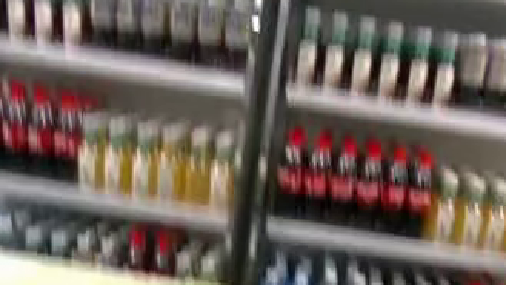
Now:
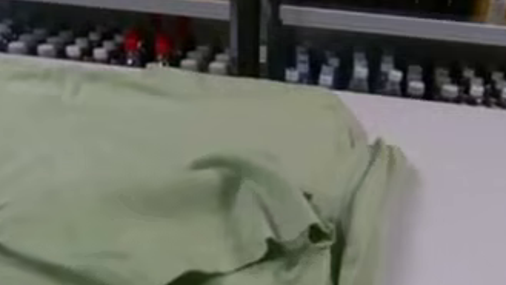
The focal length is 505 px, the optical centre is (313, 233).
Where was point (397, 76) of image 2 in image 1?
[361, 278]
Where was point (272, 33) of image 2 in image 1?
[260, 240]
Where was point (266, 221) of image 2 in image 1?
out of view
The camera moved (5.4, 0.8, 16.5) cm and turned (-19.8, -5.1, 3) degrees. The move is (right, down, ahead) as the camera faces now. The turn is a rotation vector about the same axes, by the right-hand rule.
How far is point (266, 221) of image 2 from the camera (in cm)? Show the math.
Same point in image 1: out of view, so can't triangulate
Depth by eye ≈ 28.1 cm
